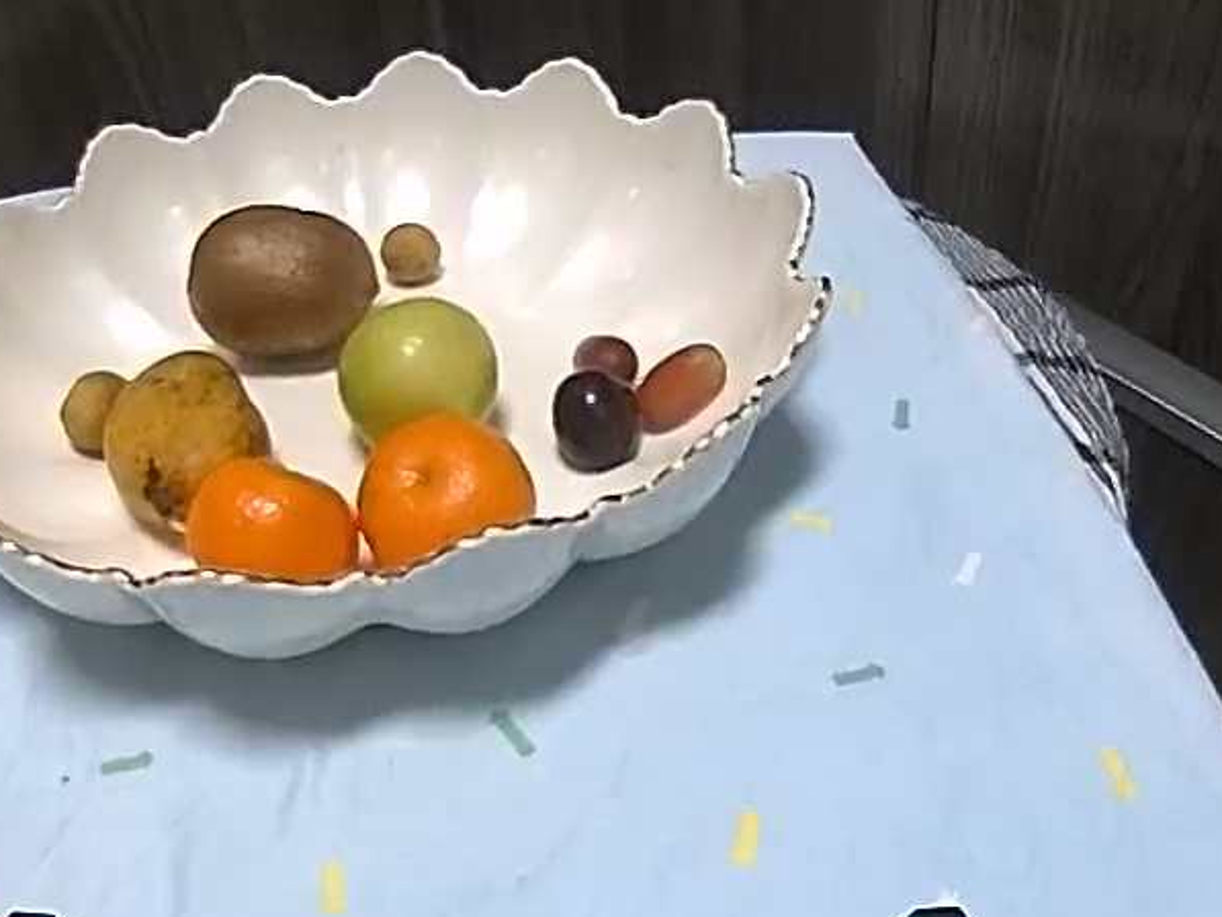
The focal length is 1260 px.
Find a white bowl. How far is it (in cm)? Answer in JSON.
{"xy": [570, 215], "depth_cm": 44.2}
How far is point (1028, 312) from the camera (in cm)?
42.2
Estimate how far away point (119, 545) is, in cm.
36.3
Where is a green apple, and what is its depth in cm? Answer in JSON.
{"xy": [412, 355], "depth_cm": 35.3}
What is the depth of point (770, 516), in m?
0.359
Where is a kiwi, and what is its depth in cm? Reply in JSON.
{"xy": [275, 281], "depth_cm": 39.7}
